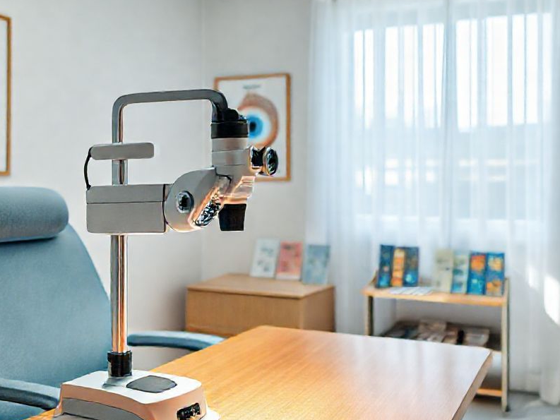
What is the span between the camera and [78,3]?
11.4 feet

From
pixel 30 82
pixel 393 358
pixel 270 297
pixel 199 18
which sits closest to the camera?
pixel 393 358

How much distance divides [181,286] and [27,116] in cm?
163

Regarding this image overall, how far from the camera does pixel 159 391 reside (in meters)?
1.17

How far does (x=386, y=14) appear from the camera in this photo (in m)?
3.96

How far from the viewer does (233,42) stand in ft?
14.7

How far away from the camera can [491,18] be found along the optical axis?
3.71 m

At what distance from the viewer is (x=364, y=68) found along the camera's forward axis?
401 cm

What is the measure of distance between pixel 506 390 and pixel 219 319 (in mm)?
1695

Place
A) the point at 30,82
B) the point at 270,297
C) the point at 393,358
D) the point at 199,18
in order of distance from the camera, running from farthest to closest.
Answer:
the point at 199,18
the point at 270,297
the point at 30,82
the point at 393,358

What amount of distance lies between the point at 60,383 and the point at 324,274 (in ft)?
7.42

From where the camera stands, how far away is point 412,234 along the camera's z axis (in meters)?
3.93

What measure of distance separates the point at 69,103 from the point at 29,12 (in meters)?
0.48

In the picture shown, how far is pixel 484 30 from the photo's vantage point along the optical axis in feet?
12.1

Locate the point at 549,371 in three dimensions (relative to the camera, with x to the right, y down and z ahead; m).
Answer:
(1.51, 0.91, 3.59)

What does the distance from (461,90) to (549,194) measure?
79 centimetres

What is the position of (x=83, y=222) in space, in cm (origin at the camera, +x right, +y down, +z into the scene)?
(-105, 7, 349)

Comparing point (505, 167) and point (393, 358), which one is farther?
point (505, 167)

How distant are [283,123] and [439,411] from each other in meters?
3.18

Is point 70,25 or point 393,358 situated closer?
point 393,358

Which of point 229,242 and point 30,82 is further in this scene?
point 229,242

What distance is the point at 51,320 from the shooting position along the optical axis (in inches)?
81.5

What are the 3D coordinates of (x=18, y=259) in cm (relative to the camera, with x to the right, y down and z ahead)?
(-83, 16, 205)
